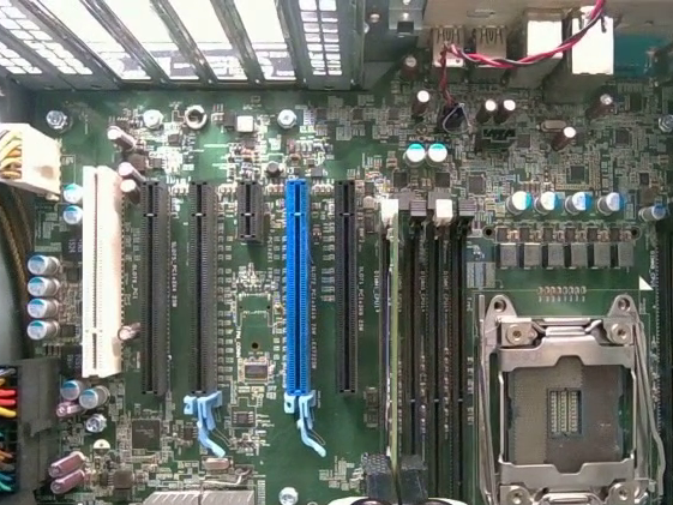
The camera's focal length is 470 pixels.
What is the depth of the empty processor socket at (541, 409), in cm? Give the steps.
Actual size ≈ 7.7 cm
Opposite edges: (478, 409), (648, 411)
Apparent size = √((648 − 478)² + (411 − 409)²) = 170 px
Depth = focal length × actual size / apparent size = 470 × 7.7 / 170 = 21.3 cm
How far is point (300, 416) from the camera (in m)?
0.193
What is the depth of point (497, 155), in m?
0.211
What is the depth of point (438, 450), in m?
0.204
